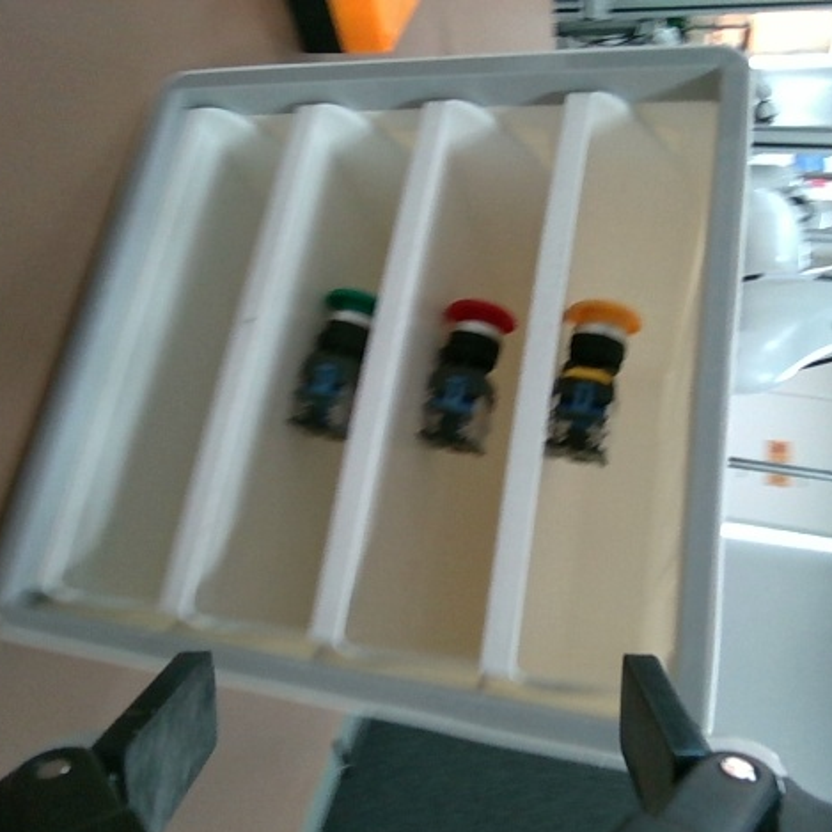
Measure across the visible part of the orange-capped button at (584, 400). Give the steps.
Real span ≈ 8.1 cm
Opposite edges: (572, 458), (606, 300)
Apparent span = √((606 - 572)² + (458 - 300)²) = 162 px
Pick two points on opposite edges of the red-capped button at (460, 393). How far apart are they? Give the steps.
Real span ≈ 8.1 cm
Opposite edges: (446, 450), (484, 300)
Apparent span = √((484 - 446)² + (450 - 300)²) = 155 px
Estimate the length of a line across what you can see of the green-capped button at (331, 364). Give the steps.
Real span ≈ 8.0 cm
Opposite edges: (316, 433), (348, 289)
Apparent span = √((348 - 316)² + (433 - 289)²) = 148 px
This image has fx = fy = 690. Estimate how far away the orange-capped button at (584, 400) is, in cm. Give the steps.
Distance = focal length × real span / apparent span = 690 × 8.1 / 162 = 34.5 cm
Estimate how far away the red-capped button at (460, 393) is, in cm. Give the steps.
Distance = focal length × real span / apparent span = 690 × 8.1 / 155 = 36.1 cm
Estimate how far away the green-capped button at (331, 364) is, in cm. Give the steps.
Distance = focal length × real span / apparent span = 690 × 8.0 / 148 = 37.3 cm
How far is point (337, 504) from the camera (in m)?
0.275
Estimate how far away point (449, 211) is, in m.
0.348
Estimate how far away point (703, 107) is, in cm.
30.3
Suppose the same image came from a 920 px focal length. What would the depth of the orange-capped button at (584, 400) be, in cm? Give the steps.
Distance = focal length × real span / apparent span = 920 × 8.1 / 162 = 46.0 cm
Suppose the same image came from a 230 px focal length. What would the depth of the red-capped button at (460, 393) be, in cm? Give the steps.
Distance = focal length × real span / apparent span = 230 × 8.1 / 155 = 12.0 cm
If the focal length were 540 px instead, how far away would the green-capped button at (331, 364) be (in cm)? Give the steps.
Distance = focal length × real span / apparent span = 540 × 8.0 / 148 = 29.2 cm
